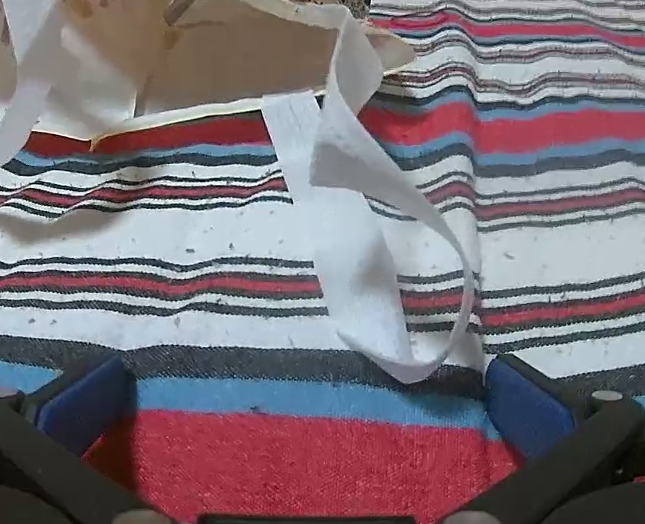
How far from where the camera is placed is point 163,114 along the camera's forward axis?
0.780 feet

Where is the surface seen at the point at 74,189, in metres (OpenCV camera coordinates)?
(-0.099, -0.029, 0.206)

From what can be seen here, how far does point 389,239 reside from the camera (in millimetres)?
161

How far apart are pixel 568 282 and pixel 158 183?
14.6 centimetres

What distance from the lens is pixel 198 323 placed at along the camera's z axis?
0.477ft

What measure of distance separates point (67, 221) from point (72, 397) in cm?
10.6

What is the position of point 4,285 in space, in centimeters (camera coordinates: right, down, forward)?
(-10.5, 0.8, 16.4)

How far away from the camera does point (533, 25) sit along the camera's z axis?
331 mm

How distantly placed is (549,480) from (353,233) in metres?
0.10

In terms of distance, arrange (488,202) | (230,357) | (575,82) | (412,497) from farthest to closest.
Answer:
(575,82) > (488,202) > (230,357) > (412,497)

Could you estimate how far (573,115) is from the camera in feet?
0.72

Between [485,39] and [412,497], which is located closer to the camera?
[412,497]

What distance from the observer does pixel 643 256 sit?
14.9cm

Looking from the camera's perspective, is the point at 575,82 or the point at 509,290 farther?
the point at 575,82

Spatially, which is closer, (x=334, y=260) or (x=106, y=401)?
(x=106, y=401)

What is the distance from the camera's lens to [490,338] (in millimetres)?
134

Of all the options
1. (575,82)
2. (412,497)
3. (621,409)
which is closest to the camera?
(621,409)

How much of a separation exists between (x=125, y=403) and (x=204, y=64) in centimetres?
21.0

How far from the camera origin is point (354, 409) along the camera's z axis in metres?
0.12

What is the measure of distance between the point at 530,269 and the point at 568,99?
127 mm

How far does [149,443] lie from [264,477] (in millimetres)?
29

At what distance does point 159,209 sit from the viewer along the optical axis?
18.7 cm

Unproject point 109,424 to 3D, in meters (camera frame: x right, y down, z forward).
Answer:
(-0.049, 0.038, 0.120)
